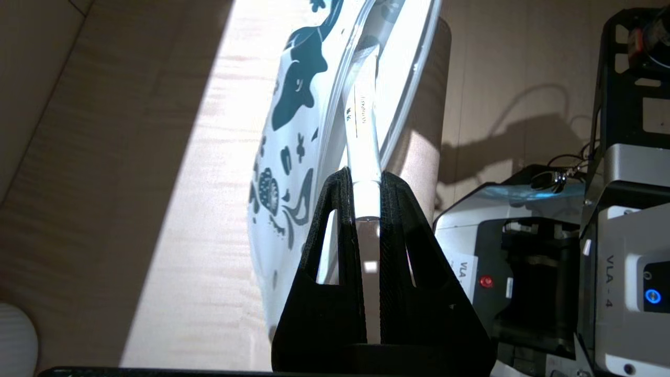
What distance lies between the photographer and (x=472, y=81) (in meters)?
1.09

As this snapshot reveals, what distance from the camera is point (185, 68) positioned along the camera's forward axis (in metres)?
0.31

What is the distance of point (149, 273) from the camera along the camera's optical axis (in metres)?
0.26

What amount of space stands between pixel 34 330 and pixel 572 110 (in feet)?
4.28

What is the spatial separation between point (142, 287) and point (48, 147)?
161 millimetres

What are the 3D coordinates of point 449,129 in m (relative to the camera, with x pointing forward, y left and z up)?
(1.063, -0.373, 0.203)

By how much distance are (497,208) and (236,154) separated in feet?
2.18

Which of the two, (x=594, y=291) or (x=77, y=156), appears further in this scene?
(x=594, y=291)

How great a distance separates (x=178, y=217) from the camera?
10.81 inches

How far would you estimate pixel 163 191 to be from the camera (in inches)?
11.09

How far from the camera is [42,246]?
27.8 centimetres

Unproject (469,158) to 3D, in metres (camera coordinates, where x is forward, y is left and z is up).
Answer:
(1.036, -0.426, 0.107)

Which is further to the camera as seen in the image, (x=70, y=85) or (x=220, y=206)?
(x=70, y=85)

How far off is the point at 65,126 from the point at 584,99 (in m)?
1.29

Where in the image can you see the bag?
(293,131)

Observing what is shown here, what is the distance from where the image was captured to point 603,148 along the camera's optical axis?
1.454 feet

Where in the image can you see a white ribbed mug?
[15, 332]

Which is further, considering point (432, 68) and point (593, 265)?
point (593, 265)

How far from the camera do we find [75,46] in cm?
32.9
